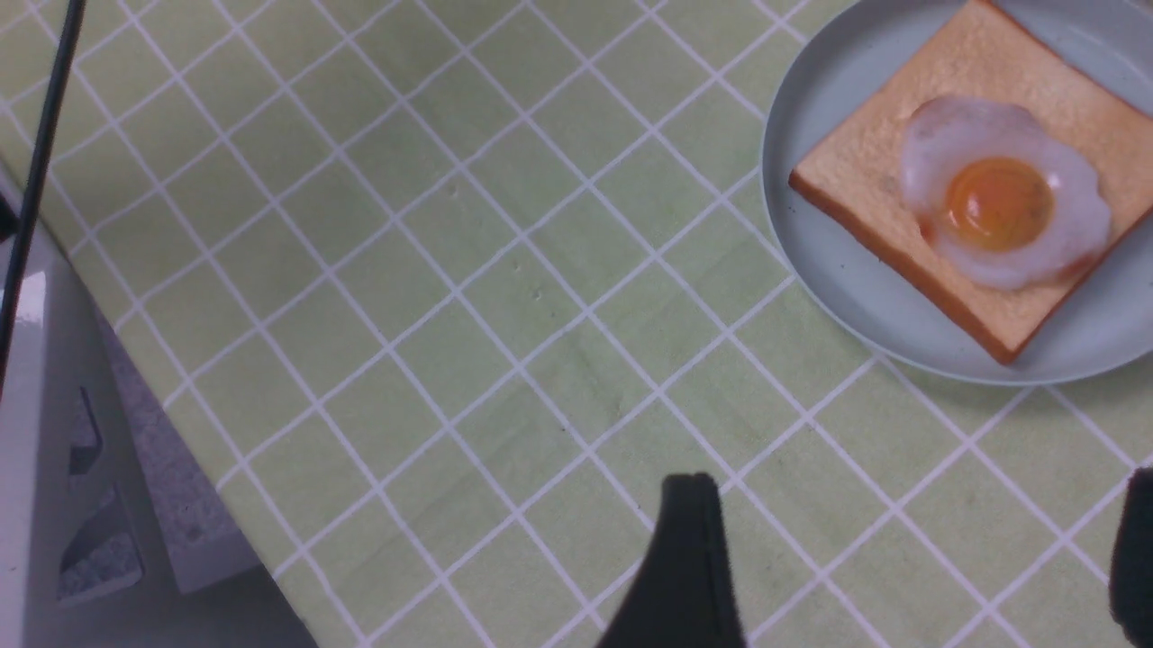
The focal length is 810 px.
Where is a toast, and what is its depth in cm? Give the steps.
Position in the image: (983, 59)
Edge pixels: (901, 274), (1075, 69)
Size in the image = sqrt((1075 - 901)**2 + (274 - 69)**2) = 269 px
Actual size ~ 11.4 cm
Distance = focal length * actual size / size in the image = 810 * 11.4 / 269 = 34.3 cm
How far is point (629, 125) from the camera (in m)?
0.383
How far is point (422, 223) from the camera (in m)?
0.382
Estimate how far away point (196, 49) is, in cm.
42.6
